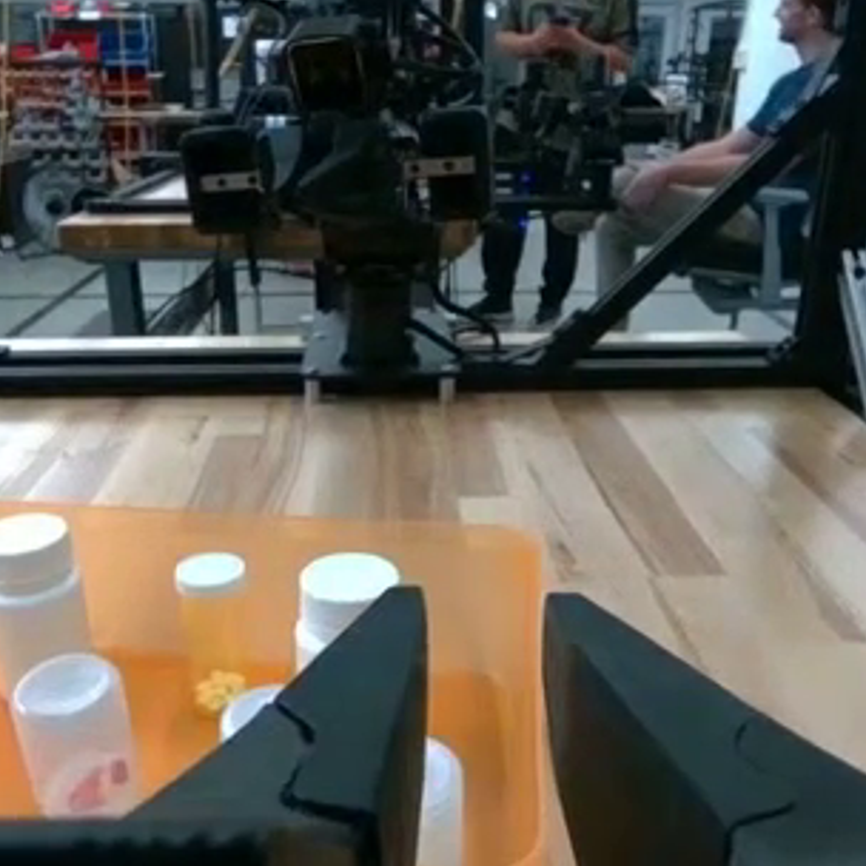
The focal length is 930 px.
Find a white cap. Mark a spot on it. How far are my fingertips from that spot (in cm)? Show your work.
Where the fingertips would meet: at (497, 641), depth ≈ 11.0 cm
White cap: at (21, 542), depth ≈ 36.3 cm
Ahead = object depth - fingertip depth = 36.3 - 11.0 = 25.3 cm
Right of the fingertips ≈ -16.4 cm
Down from the fingertips ≈ 0.5 cm
Straight-line distance = √(ahead² + right² + down²) = √(25.3² + (-16.4)² + 0.5²) = 30.2 cm
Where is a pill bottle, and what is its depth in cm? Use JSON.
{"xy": [212, 574], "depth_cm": 35.8}
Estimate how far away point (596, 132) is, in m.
1.920
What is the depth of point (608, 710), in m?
0.080
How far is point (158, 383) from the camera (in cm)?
76.7
